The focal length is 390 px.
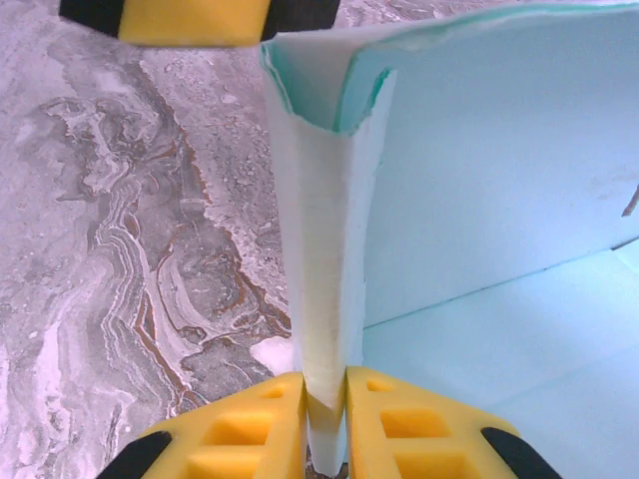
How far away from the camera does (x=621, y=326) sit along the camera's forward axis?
14.7 centimetres

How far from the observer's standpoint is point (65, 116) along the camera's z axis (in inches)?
9.09

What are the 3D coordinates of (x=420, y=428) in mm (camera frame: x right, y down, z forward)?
(19, 35, 72)

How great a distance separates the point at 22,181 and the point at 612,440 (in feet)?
0.871

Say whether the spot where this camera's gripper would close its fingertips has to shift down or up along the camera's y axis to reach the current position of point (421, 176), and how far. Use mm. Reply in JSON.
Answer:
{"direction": "up", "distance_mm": 53}

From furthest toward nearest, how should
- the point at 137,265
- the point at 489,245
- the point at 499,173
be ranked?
1. the point at 137,265
2. the point at 489,245
3. the point at 499,173

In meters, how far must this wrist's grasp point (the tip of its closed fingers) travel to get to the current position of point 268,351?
0.049

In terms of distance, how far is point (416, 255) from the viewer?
12.8 cm

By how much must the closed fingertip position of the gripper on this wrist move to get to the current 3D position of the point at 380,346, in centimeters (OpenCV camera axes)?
(2.1, 0.3, 4.7)

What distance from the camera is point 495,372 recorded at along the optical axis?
0.134 m

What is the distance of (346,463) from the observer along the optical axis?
0.364 feet

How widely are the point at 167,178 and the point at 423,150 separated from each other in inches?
5.56

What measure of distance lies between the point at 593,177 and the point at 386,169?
0.087 metres

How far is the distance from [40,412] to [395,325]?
0.121 meters

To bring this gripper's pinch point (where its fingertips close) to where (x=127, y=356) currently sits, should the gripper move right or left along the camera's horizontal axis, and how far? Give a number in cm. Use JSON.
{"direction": "left", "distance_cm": 6.9}

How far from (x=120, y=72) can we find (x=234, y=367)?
0.236m

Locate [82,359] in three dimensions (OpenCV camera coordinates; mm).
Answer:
(-82, 41, 134)

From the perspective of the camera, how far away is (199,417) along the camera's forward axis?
69 millimetres

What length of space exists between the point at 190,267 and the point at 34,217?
82 mm

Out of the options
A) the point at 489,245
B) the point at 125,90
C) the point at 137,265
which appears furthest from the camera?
the point at 125,90

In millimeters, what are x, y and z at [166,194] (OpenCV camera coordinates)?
(-75, -22, 189)

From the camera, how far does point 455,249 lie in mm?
133

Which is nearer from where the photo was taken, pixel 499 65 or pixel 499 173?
pixel 499 65

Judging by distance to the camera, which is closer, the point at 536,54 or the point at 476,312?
the point at 536,54

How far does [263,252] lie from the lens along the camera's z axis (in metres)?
0.168

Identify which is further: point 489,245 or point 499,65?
point 489,245

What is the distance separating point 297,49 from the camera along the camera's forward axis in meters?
0.059
